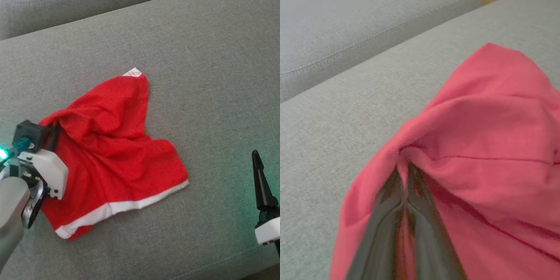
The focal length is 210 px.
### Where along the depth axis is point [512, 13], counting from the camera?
32.3cm.

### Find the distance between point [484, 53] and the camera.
16.6cm.

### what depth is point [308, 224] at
12.3cm.

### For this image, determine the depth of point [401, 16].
44.2cm.

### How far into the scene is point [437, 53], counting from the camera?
25.5cm.

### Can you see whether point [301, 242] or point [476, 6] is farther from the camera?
Point [476, 6].

